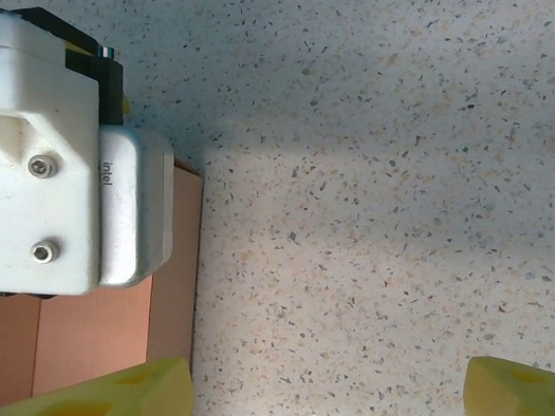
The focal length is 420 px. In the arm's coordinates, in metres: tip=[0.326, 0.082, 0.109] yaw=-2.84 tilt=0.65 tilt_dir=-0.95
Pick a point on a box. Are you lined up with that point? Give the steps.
Box: pixel (119, 325)
Going straight down, the gripper lands at: (376, 331)
Gap right in the picture ≈ -0.136 m
Gap up in the picture ≈ 0.001 m
Picture right, in the arm's axes = (cos(yaw), sin(yaw)) = (cos(-2.84), sin(-2.84)) = (-0.955, -0.297)
Picture up, in the arm's axes = (-sin(yaw), cos(yaw)) = (0.297, -0.955)
Move = gap right * picture right + gap up * picture up = -0.136 * (-0.955, -0.297) + 0.001 * (0.297, -0.955) = (0.130, 0.039) m
New position = tip + move = (0.326, 0.082) + (0.130, 0.039) = (0.456, 0.121) m
Length of the move = sqrt(0.130^2 + 0.039^2) = 0.136 m
Lined up (within 0.02 m)? 0.136 >= 0.02, so no
